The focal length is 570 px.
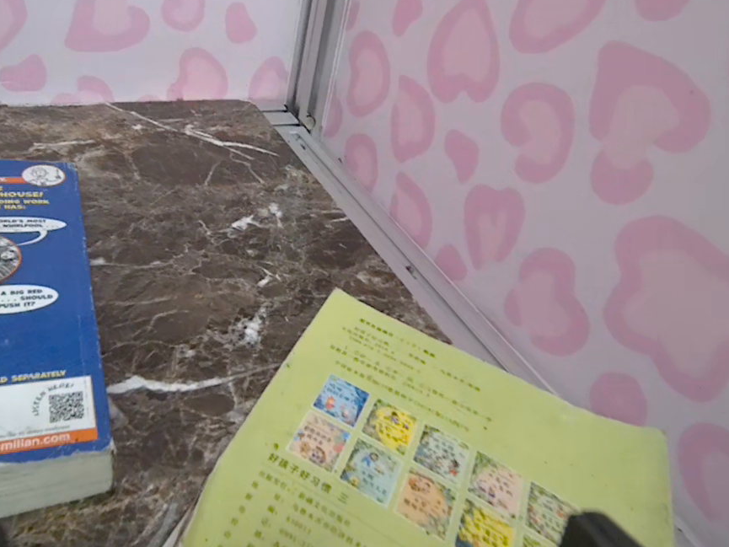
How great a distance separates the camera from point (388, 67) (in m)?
0.486

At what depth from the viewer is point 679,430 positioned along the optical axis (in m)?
0.337

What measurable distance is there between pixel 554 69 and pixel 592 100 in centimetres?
3.1

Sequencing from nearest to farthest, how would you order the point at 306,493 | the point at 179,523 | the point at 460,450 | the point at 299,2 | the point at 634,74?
the point at 179,523, the point at 306,493, the point at 460,450, the point at 634,74, the point at 299,2

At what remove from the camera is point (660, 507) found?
10.49 inches

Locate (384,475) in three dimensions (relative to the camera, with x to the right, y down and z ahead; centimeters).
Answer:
(0.6, 7.5, 24.0)

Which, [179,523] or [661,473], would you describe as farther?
[661,473]

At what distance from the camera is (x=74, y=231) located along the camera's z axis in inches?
10.60

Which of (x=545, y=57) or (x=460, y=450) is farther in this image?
(x=545, y=57)

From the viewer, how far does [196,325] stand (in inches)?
11.01

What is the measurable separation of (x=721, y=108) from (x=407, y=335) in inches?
7.10

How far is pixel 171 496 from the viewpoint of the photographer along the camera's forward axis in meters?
0.212

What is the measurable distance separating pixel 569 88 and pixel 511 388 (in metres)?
0.174

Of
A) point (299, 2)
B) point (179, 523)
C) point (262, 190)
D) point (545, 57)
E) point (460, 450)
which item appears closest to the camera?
point (179, 523)

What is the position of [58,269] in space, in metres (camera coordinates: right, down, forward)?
(-0.145, -0.002, 0.247)

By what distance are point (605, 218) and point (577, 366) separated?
0.288 ft

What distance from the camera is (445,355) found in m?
0.308

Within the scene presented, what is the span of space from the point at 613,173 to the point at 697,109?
5.1 centimetres

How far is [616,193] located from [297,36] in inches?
13.06

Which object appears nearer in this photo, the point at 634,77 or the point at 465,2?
the point at 634,77

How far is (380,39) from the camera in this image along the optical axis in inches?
19.33

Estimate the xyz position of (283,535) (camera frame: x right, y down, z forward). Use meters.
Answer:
(-0.031, 0.087, 0.209)

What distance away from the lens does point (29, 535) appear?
186 mm
